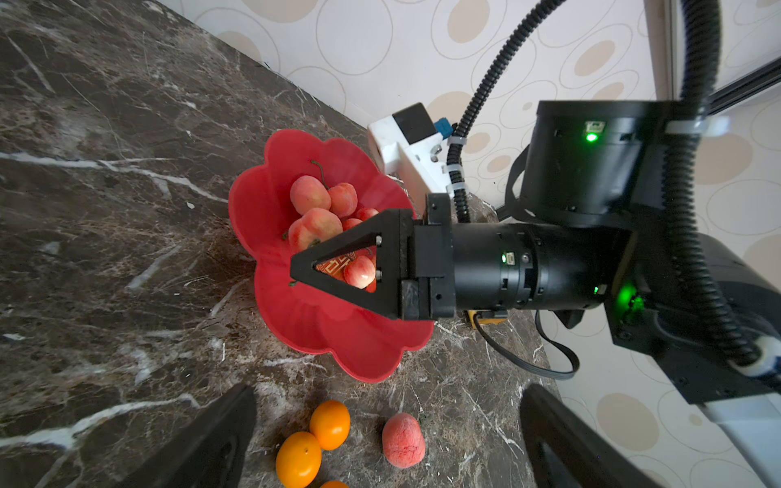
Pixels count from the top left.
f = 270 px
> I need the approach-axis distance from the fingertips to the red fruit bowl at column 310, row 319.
Approx. 13.8 centimeters
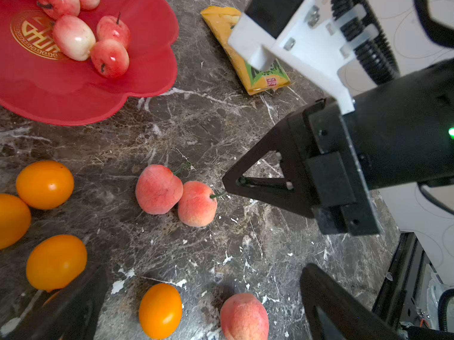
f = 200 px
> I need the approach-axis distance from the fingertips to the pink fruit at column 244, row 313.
Approx. 3.5 centimeters
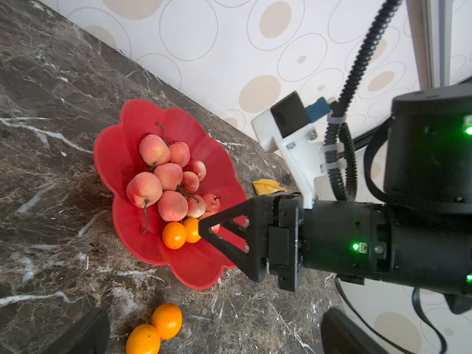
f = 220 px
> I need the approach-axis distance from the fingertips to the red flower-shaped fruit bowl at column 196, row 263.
Approx. 16.1 centimeters
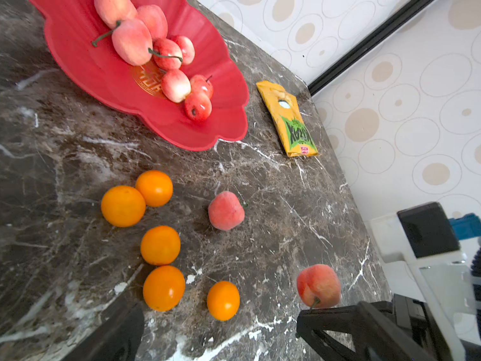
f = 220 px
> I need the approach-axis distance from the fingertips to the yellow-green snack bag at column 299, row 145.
Approx. 41.7 centimeters
